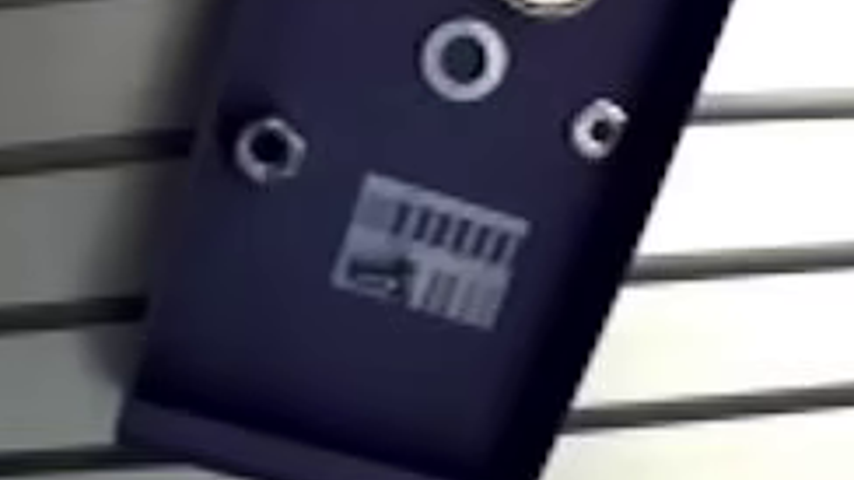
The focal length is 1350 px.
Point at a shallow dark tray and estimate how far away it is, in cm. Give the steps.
Location: (358, 390)
Endpoints: (219, 80), (641, 221)
Apparent span = √((641 − 219)² + (221 − 80)²) = 445 px
Physical span ≈ 12.6 cm
Depth = focal length × physical span ÷ apparent span = 1350 × 12.6 ÷ 445 = 38.2 cm
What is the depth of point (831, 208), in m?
0.400
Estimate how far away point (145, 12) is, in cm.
36.6
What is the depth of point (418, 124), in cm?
37.8
